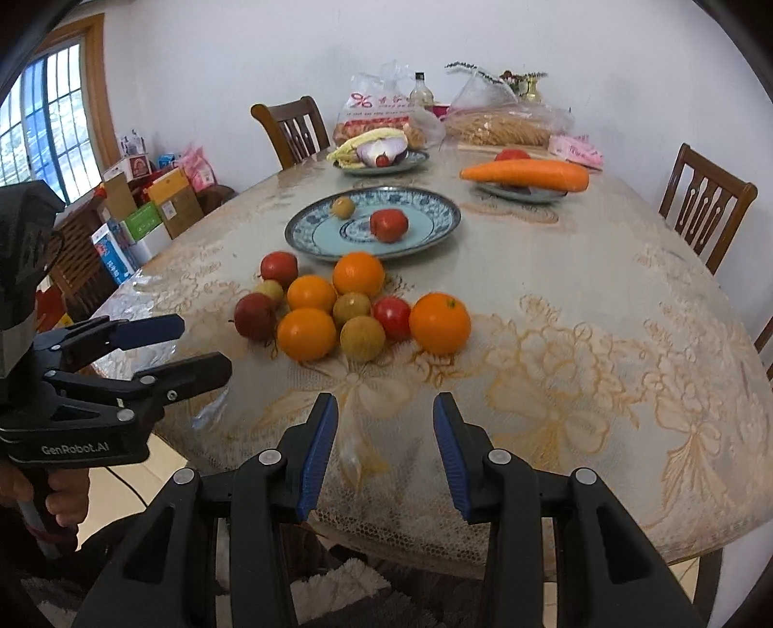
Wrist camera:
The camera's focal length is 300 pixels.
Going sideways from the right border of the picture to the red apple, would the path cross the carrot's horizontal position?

yes

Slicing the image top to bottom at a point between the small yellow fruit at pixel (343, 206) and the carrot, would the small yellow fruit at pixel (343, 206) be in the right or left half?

left

